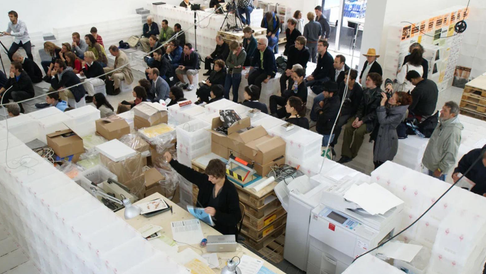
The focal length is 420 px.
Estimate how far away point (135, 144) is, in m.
4.793
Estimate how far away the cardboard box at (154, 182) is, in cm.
451.2
